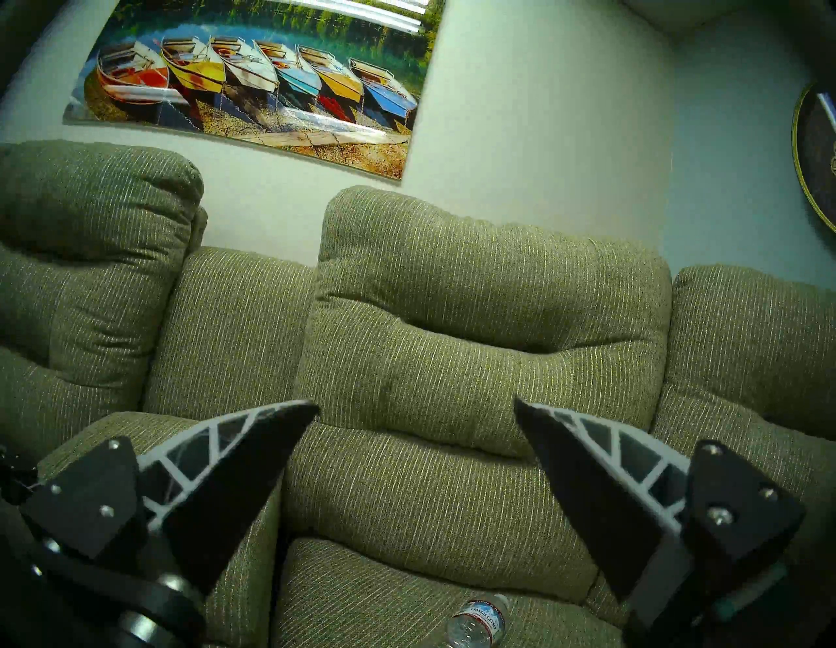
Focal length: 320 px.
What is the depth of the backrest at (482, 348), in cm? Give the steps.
Physical size ≈ 63.1 cm
Opposite edges: (434, 576), (509, 225)
Size in the image = √((509 − 434)² + (576 − 225)²) = 359 px
Distance = focal length × physical size / size in the image = 320 × 63.1 / 359 = 56.2 cm
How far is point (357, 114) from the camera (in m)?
0.924
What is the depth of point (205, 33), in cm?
75.2
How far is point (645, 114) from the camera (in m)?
1.142
